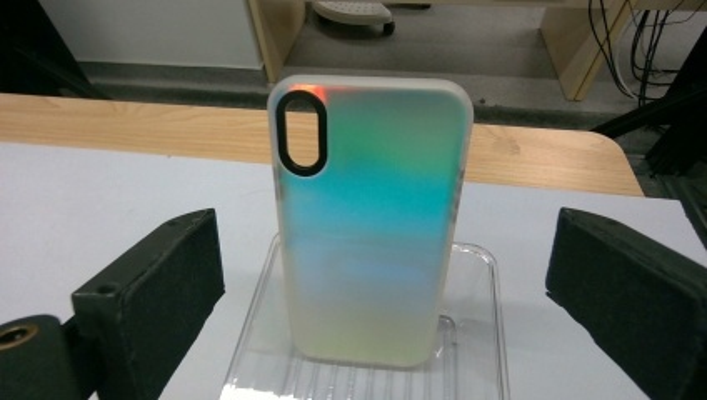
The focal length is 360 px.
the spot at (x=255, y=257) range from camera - 24.5 cm
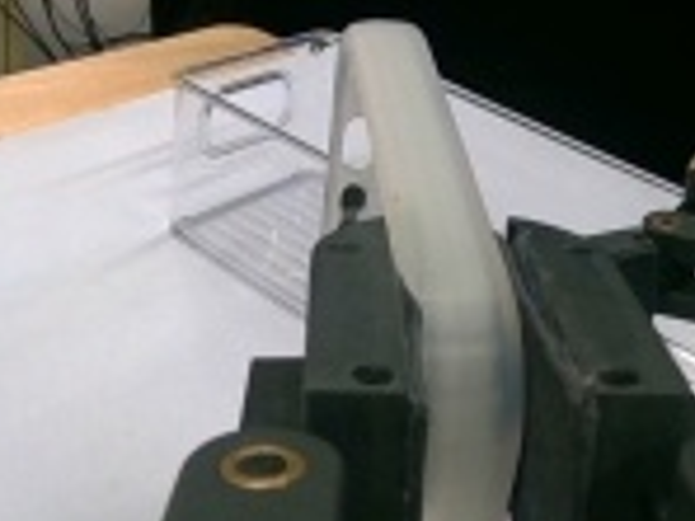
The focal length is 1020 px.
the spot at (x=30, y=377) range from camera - 35.2 cm
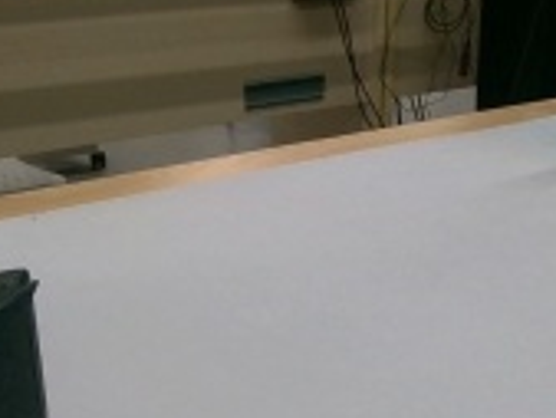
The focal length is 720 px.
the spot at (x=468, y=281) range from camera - 35.6 cm
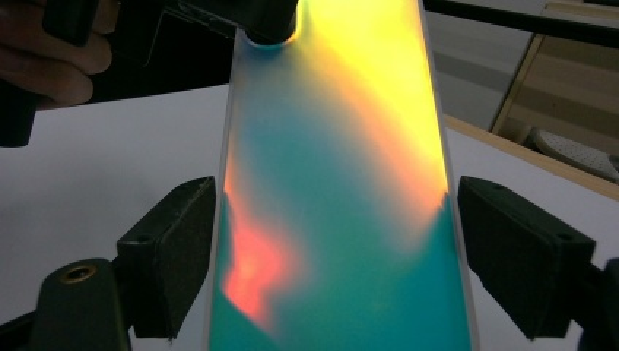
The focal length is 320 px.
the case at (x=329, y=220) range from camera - 8.4 cm
